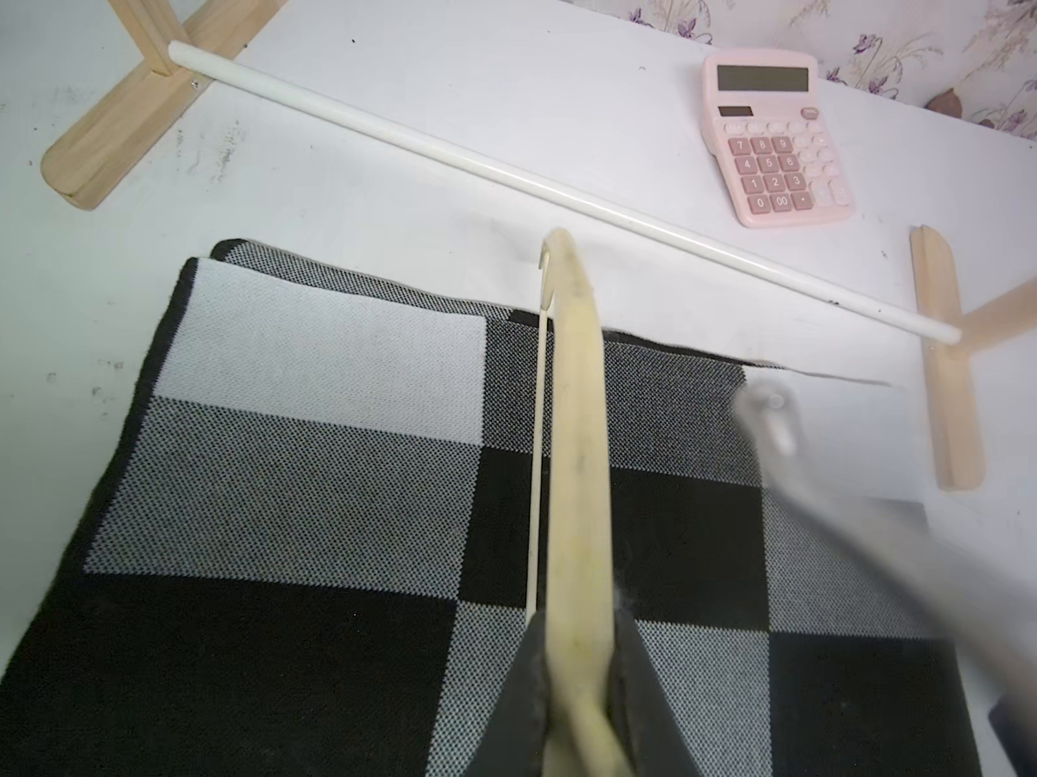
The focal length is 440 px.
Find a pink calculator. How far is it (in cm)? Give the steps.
Position in the image: (767, 136)
Edges: (746, 49), (793, 224)
Size in the image = sqrt((793 - 746)^2 + (224 - 49)^2) = 181 px
Physical size ≈ 15.2 cm
Depth = focal length * physical size / size in the image = 440 * 15.2 / 181 = 37.0 cm
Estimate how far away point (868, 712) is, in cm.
23.6
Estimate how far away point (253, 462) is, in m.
0.219
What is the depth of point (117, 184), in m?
0.265
